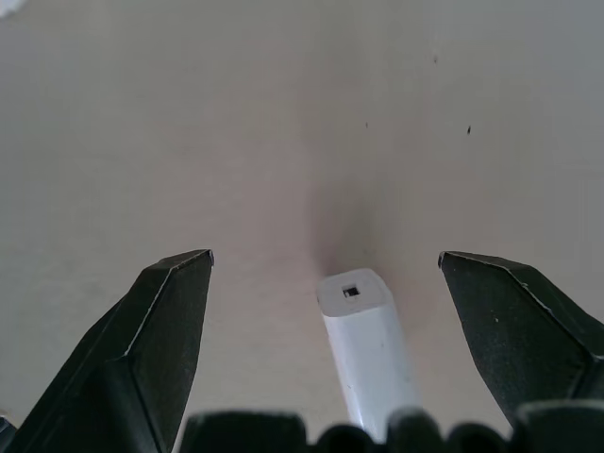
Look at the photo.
From the lens, the spot at pixel (372, 379) is about 112 millimeters away.
As the crow flies, the small white rectangular charger block @ (362, 349) to the spot at pixel (482, 326) is 38 millimeters.
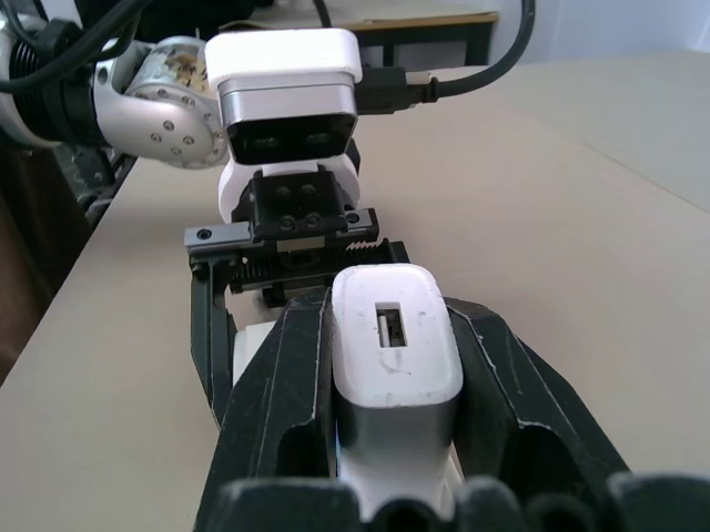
From the lens, the white charger @ (393, 355) is about 77 millimeters away.
As the crow flies, the spot at pixel (448, 362) to the white charger @ (393, 355) is 10 millimeters.
